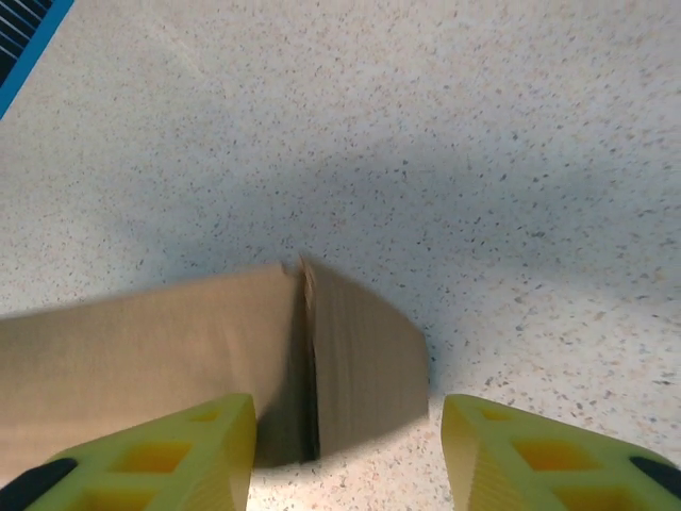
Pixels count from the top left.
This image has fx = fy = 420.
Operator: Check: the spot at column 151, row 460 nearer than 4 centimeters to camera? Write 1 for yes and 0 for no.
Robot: 0
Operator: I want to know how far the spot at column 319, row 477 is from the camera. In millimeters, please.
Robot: ~265 millimeters
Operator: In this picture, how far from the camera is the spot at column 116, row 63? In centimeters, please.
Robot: ~51.3 centimeters
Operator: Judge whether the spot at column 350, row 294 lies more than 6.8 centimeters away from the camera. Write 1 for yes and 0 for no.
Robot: 1
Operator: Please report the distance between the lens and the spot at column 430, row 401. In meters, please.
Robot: ~0.254 meters
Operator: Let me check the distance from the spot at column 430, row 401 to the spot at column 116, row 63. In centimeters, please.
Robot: ~53.7 centimeters
